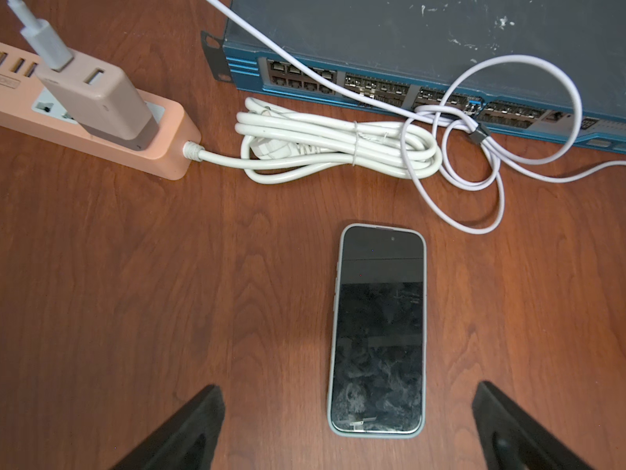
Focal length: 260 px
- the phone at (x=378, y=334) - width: 7 cm
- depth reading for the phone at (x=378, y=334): 21 cm
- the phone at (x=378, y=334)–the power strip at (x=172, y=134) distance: 21 cm
